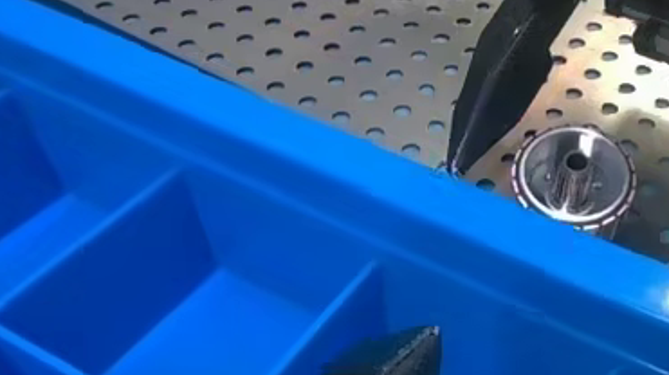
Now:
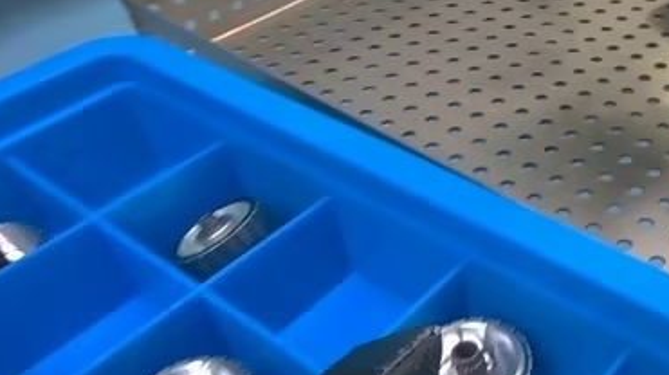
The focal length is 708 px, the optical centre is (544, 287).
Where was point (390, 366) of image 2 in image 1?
on the gripper
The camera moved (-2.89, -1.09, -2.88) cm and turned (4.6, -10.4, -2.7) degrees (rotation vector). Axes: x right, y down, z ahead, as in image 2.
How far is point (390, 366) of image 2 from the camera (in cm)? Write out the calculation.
In image 1: it moves with the camera, so can't triangulate
Estimated depth: about 8.3 cm
